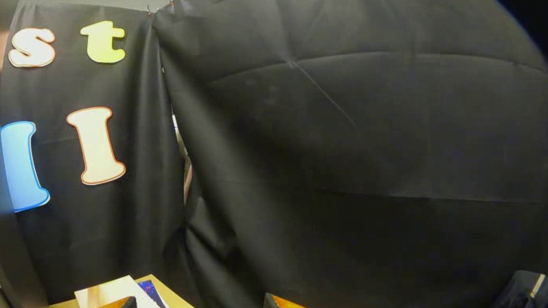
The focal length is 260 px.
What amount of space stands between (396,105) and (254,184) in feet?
1.556

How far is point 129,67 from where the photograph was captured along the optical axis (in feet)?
2.850

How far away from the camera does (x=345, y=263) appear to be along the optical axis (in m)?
0.591

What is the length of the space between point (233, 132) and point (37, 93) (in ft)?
2.272

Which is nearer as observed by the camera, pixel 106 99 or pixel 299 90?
pixel 299 90

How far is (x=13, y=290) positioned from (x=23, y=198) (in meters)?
0.473

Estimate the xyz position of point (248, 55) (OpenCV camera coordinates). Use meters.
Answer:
(-0.056, -0.335, 0.703)

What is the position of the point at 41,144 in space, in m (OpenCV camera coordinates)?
(-0.701, -0.071, 0.537)

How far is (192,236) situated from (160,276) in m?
0.240

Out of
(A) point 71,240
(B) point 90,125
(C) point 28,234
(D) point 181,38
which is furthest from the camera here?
(D) point 181,38

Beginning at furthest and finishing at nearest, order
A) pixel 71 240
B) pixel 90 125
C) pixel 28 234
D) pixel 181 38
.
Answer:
pixel 181 38, pixel 90 125, pixel 71 240, pixel 28 234

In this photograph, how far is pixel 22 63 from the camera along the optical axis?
0.490 m

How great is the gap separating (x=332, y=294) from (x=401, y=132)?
0.505 metres

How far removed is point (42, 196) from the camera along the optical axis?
1.589 feet

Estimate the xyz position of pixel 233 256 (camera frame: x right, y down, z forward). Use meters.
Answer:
(-0.127, 0.404, 0.806)

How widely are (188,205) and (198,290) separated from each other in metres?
0.426

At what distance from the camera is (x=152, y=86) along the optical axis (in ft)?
3.020

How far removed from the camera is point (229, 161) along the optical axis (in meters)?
0.799

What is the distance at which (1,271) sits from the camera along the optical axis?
13.4 cm

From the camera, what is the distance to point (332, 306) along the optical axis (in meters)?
0.591

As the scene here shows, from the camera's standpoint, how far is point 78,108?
0.666 meters

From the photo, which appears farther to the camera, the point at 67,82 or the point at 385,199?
the point at 67,82

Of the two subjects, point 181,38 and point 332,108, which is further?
point 181,38
